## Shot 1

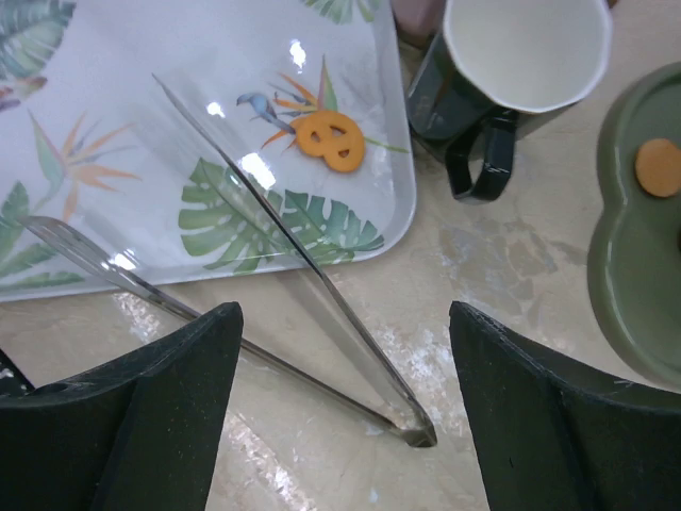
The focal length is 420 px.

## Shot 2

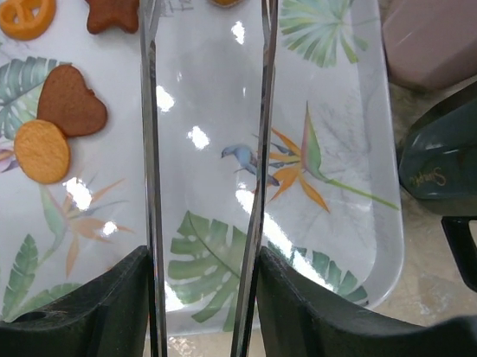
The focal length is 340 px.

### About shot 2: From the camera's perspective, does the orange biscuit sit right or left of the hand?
left

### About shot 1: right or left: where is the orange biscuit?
right

